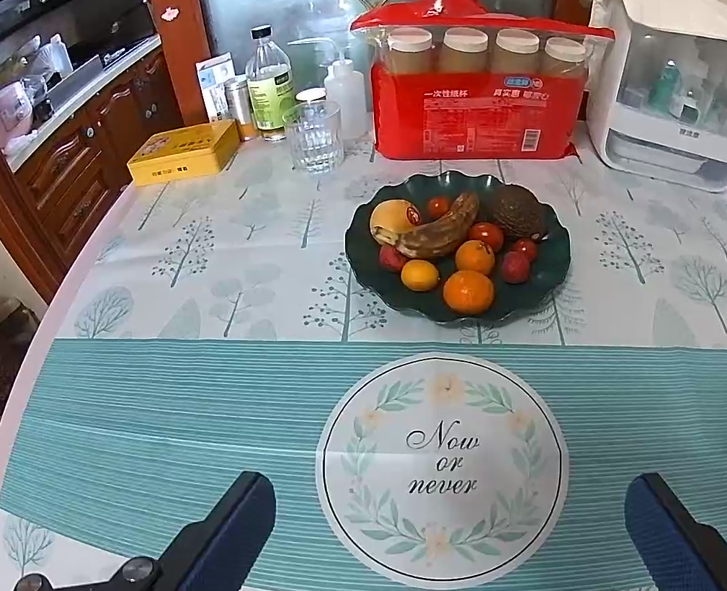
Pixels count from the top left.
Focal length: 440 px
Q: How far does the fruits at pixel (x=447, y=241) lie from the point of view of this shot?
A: 17.3 inches
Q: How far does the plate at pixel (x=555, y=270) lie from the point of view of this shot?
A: 16.8 inches
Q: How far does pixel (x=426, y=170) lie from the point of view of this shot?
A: 23.8 inches
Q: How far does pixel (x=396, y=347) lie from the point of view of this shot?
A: 16.1 inches
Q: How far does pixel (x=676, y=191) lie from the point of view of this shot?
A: 21.3 inches
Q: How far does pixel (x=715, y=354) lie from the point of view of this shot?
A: 13.9 inches
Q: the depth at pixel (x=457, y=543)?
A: 11.2 inches
